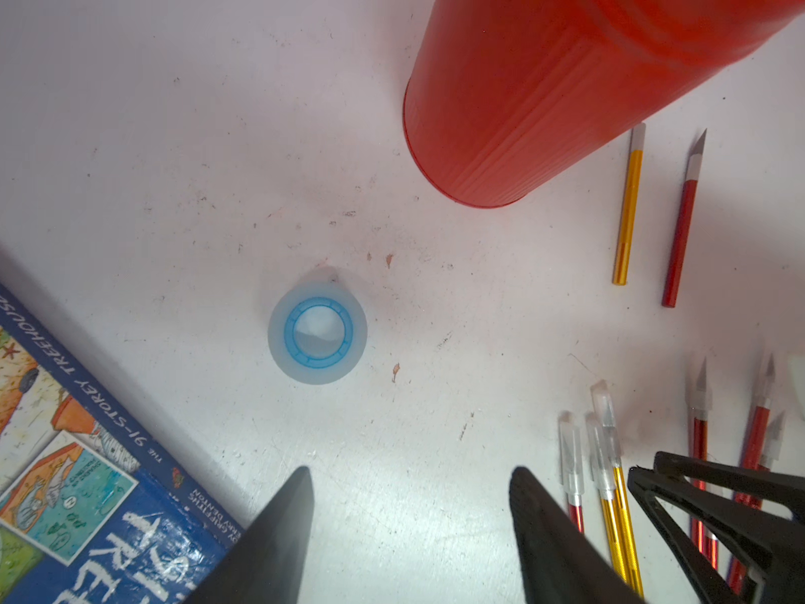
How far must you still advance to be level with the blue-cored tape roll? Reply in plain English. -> Around 100 mm forward.
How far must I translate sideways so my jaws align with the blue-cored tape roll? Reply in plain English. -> Just about 53 mm left.
